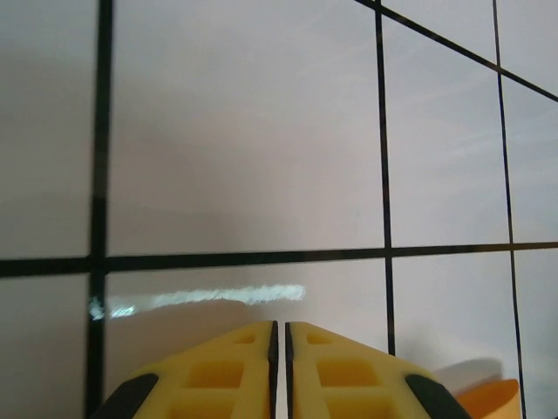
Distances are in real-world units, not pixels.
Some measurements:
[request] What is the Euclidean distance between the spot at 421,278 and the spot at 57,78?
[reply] Approx. 14.0 centimeters
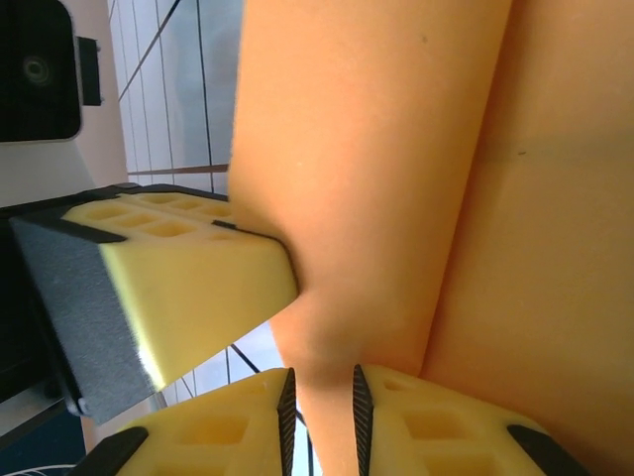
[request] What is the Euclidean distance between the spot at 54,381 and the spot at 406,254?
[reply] Approx. 11.7 centimeters
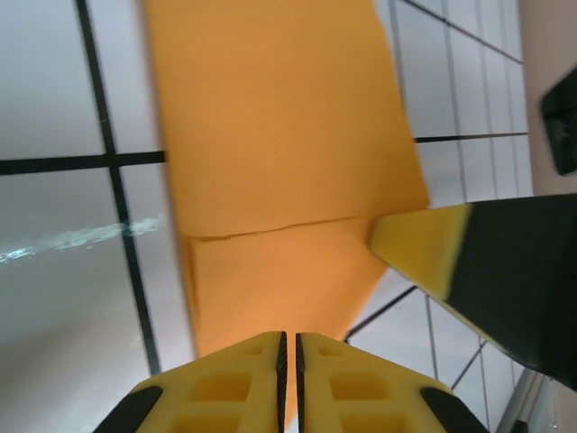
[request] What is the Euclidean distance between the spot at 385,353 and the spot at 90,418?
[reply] Approx. 16.5 centimeters
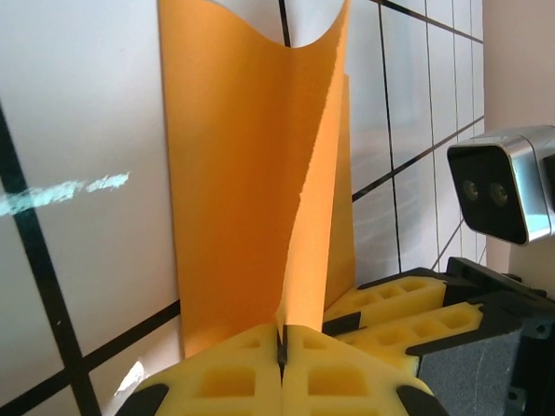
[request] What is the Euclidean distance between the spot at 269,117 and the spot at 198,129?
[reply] Approx. 3.2 centimeters
